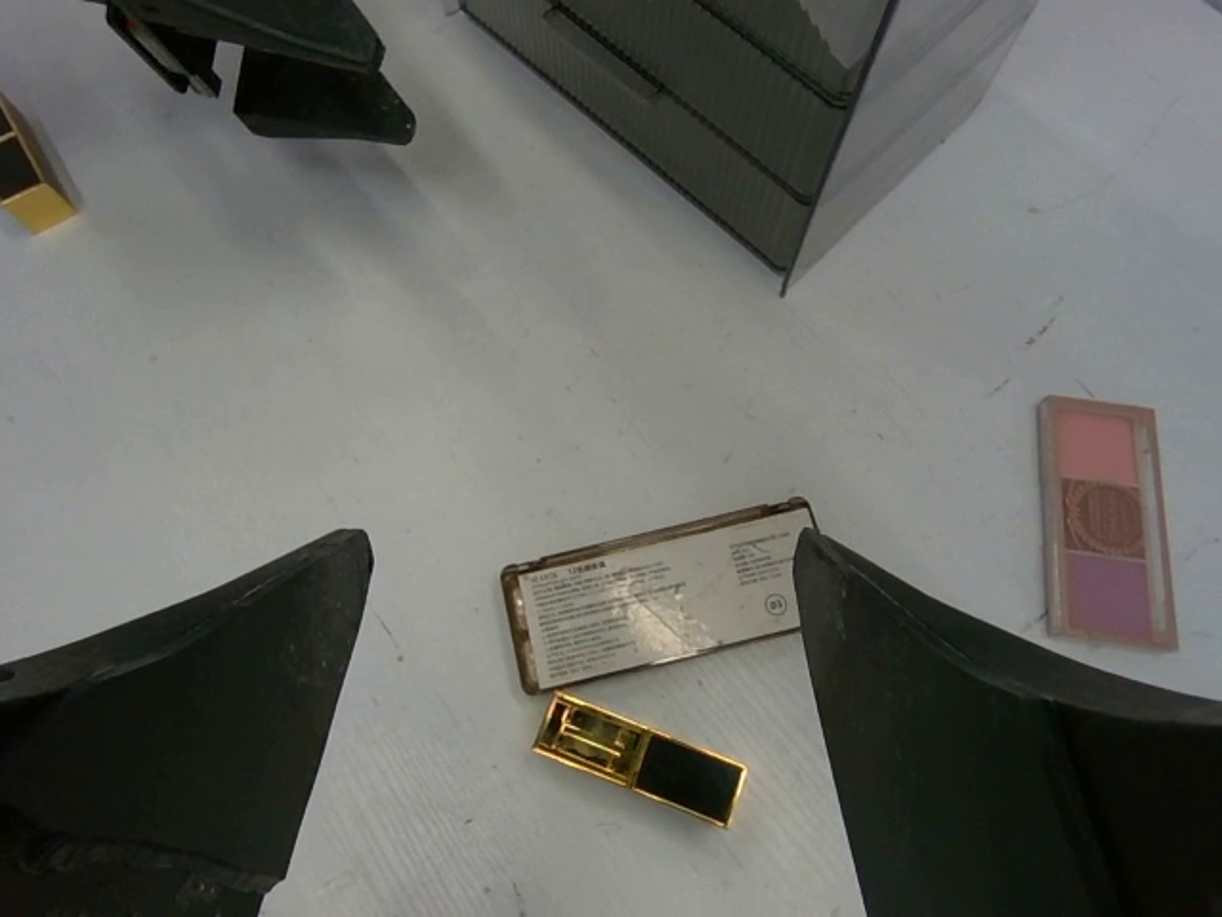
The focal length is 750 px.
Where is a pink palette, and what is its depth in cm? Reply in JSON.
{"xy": [1104, 524], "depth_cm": 30.6}
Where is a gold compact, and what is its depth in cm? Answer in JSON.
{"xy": [587, 736], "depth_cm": 26.7}
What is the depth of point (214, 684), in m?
0.09
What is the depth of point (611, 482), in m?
0.32
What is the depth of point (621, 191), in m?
0.37
